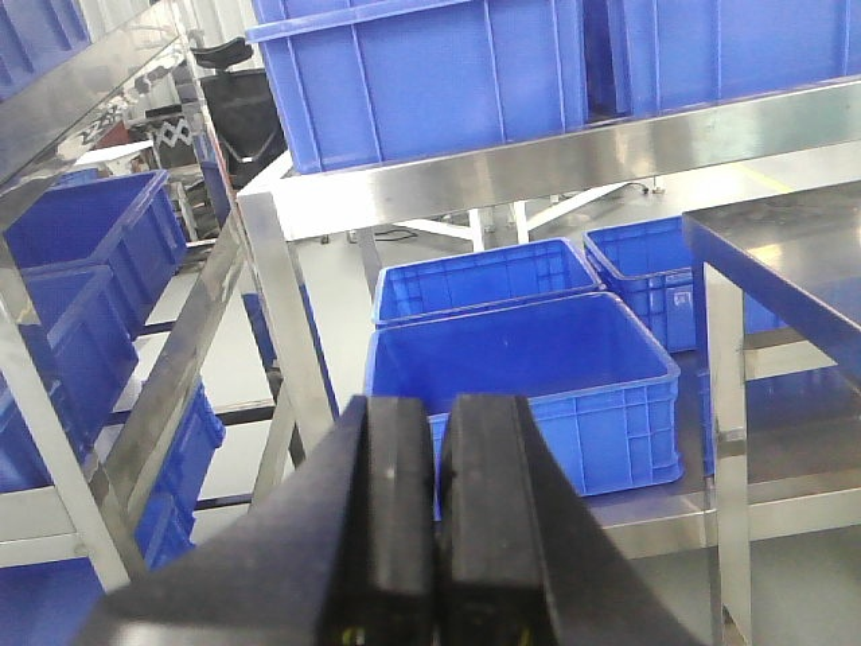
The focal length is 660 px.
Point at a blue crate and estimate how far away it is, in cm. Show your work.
Position in the image: (378, 80)
Edges: (272, 86), (584, 86)
Size in the image = 584 - 272 = 312 px
Actual size ≈ 32.3 cm
Distance from the camera = focal length × actual size / size in the image = 660 × 32.3 / 312 = 68.3 cm
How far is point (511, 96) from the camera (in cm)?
69.1
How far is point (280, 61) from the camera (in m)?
0.685
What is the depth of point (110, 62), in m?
1.039
